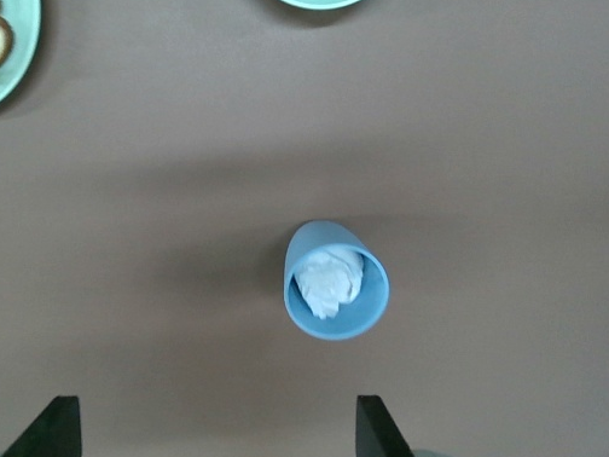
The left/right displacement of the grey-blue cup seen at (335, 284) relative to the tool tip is 8 cm right.
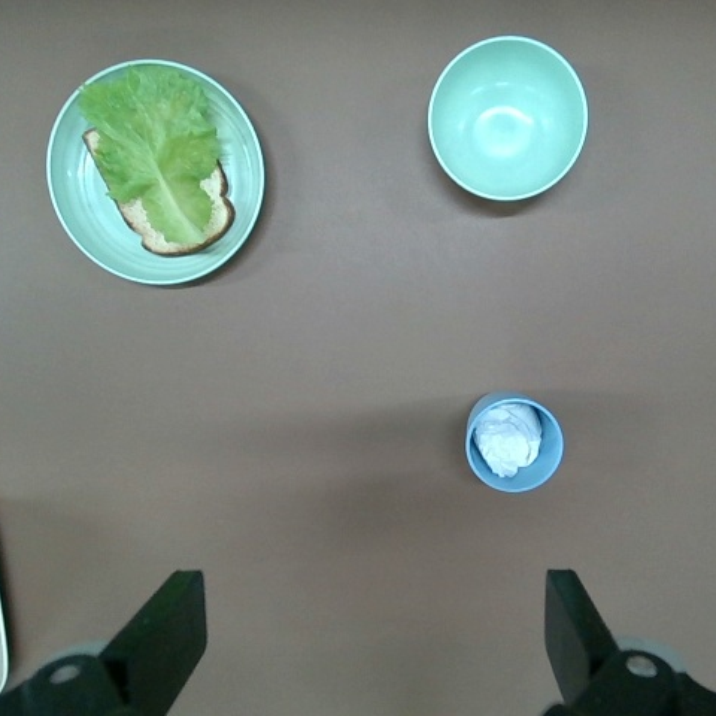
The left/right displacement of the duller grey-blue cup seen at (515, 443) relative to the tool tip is 10 cm right.
